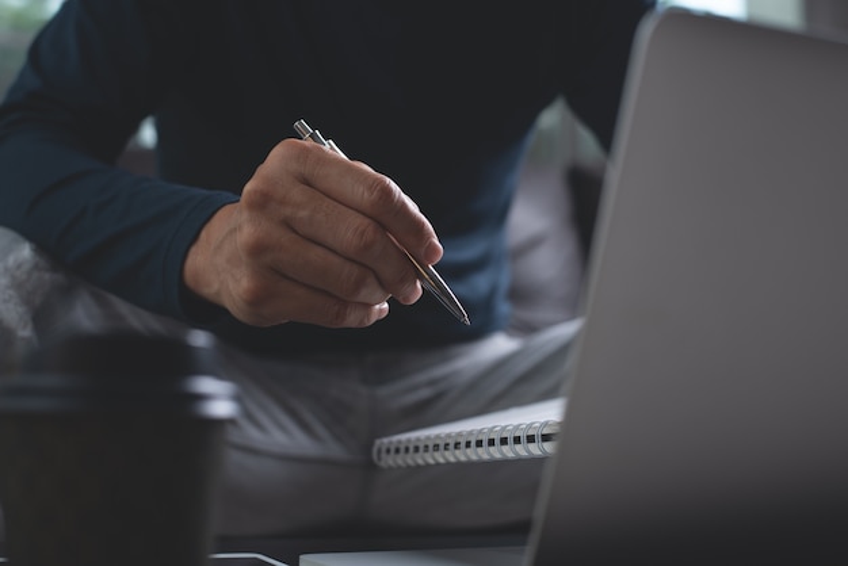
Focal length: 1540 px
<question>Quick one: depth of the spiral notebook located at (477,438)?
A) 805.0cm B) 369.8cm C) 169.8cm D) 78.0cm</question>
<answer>D) 78.0cm</answer>
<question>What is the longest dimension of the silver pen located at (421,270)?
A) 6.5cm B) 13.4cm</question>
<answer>B) 13.4cm</answer>
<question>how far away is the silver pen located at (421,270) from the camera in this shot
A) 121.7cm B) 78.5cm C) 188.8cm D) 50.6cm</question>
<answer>B) 78.5cm</answer>
